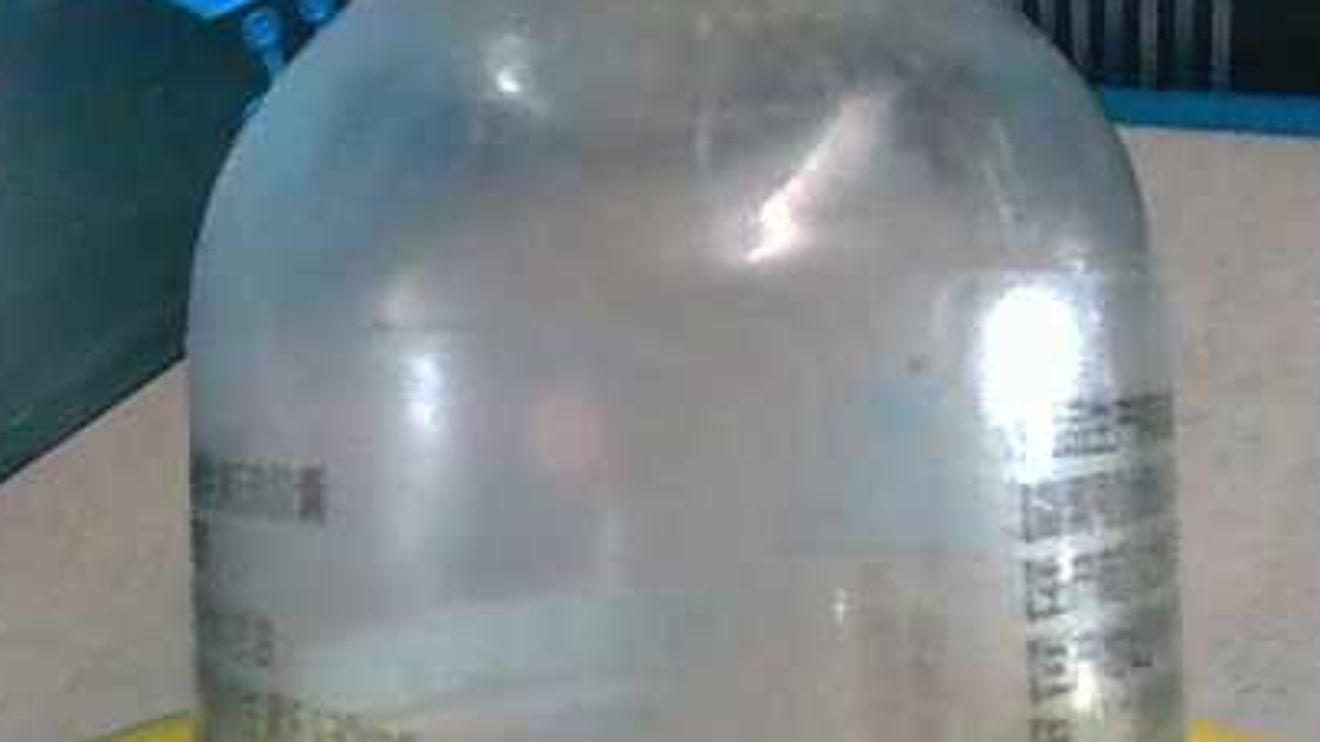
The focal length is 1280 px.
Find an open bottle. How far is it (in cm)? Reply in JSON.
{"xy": [655, 433], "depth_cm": 4.7}
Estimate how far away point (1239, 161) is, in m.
0.58
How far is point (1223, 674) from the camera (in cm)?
33.8
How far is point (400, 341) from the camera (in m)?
0.05
